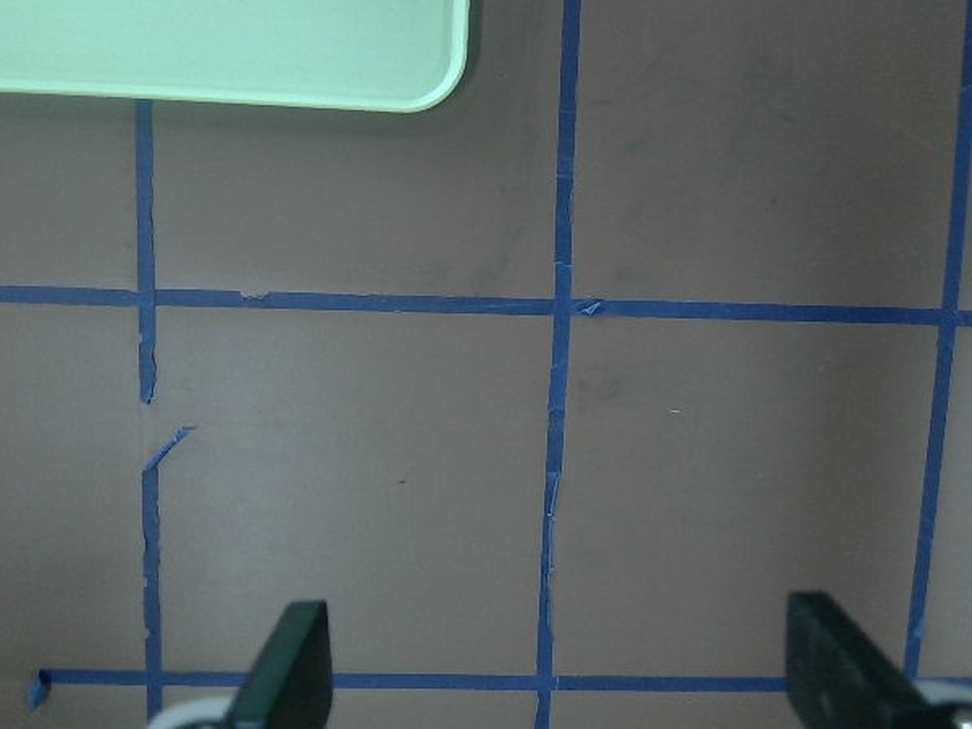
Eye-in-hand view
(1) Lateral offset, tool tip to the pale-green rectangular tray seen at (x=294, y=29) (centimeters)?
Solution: 12.8 left
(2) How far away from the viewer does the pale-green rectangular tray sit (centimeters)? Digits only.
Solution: 41.9
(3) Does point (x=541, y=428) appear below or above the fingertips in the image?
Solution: above
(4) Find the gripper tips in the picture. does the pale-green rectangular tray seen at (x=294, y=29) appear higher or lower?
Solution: higher
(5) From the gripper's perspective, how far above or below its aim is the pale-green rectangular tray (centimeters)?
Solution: 20.5 up
